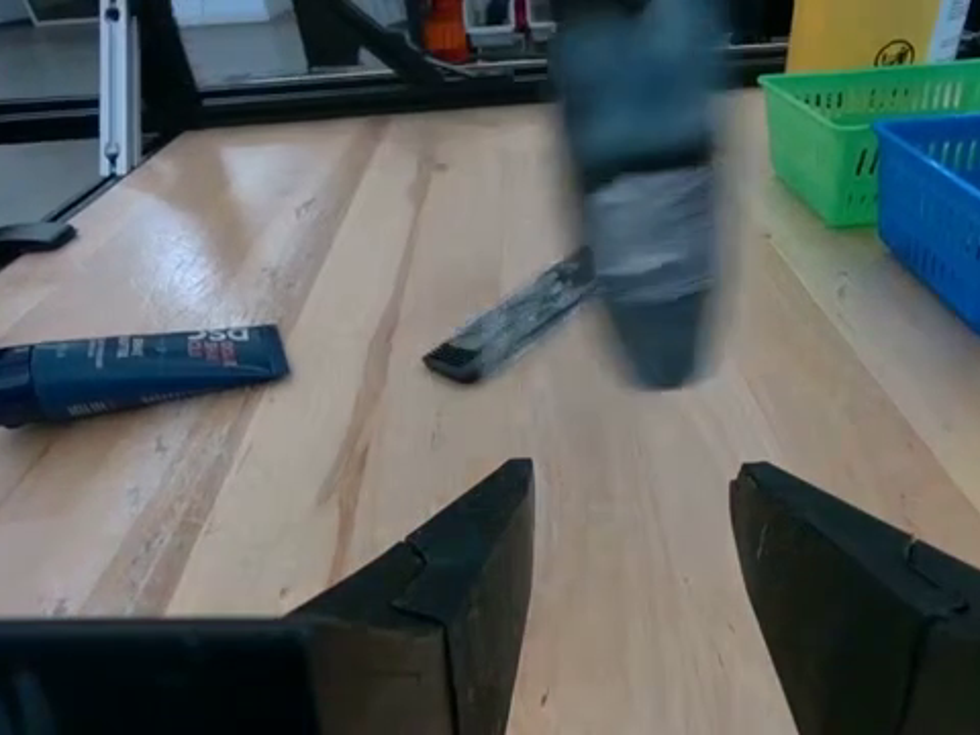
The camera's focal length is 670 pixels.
The camera depth at the dark blue tube at [47, 380] is 23.4cm.
I need to move sideways to line up with the dark blue tube at [47, 380], and the move is 19.6cm to the left.
